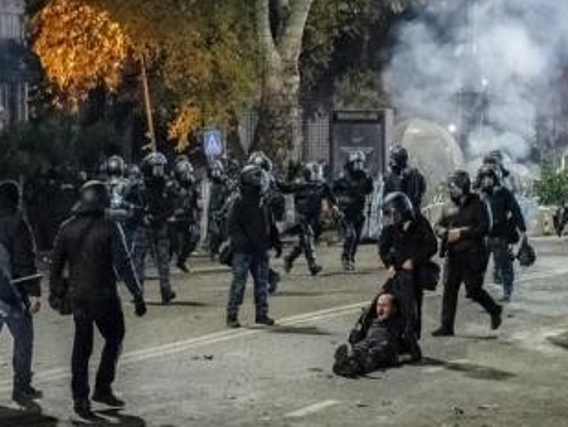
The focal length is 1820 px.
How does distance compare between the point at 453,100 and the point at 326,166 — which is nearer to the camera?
the point at 326,166

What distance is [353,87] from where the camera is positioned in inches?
1869

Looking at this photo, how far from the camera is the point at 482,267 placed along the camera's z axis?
58.3ft

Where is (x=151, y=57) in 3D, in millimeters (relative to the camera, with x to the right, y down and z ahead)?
(-2914, -3419, 40128)

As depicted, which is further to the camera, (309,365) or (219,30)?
(219,30)

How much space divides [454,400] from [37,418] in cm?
322

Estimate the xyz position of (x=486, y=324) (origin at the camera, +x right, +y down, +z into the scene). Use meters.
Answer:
(2.07, 1.14, 18.70)

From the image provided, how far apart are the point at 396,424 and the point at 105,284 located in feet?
7.60

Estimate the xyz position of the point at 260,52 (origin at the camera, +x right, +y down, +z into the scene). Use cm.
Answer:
(-47, -315, 3570)

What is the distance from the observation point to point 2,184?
554 inches

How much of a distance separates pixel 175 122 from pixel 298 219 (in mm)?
16830

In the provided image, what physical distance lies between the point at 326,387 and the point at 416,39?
117 ft

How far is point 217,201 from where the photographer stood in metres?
27.6

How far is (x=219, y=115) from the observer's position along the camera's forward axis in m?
39.5

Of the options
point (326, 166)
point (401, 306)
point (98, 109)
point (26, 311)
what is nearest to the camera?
point (26, 311)

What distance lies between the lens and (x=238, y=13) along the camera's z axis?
38.1m

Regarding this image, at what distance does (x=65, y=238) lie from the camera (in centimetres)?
1321

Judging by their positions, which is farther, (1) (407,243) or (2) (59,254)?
(1) (407,243)

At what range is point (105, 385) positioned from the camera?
1344cm

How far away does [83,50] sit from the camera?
39.0 meters

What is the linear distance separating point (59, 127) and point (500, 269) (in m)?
12.5

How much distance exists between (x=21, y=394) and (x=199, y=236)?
48.3 feet

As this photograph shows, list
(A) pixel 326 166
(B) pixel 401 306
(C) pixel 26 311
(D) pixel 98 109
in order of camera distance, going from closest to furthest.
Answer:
(C) pixel 26 311 < (B) pixel 401 306 < (A) pixel 326 166 < (D) pixel 98 109
